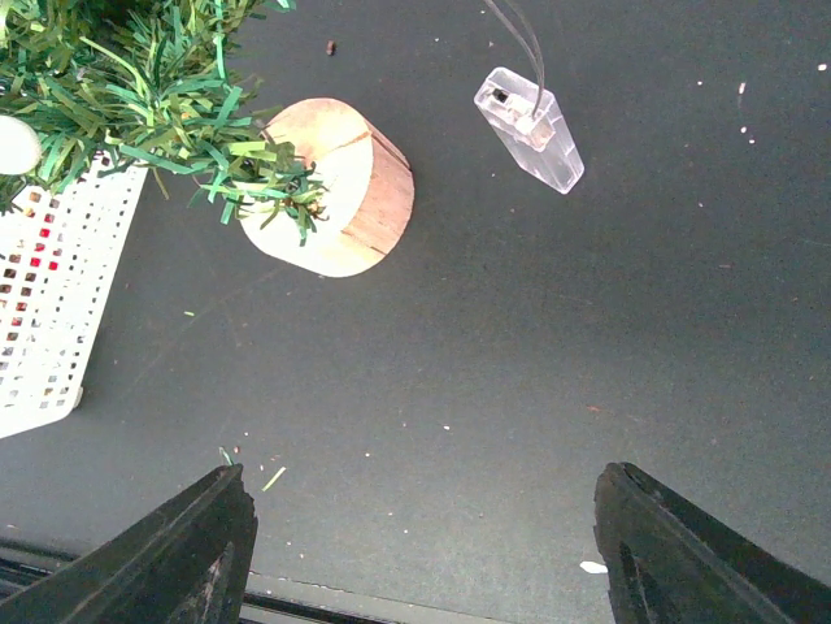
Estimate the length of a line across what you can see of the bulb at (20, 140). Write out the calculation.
Actual size ≈ 1.4 cm
Opposite edges: (20, 121), (20, 174)
Size in the image = 174 − 121 = 53 px
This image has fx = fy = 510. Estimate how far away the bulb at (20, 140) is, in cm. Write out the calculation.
Distance from the camera = focal length × actual size / size in the image = 510 × 1.4 / 53 = 13.5 cm
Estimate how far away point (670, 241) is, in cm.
24.0
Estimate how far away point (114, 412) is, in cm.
39.7
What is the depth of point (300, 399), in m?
0.320
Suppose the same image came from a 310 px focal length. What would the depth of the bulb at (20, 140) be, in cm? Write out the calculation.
Distance from the camera = focal length × actual size / size in the image = 310 × 1.4 / 53 = 8.2 cm
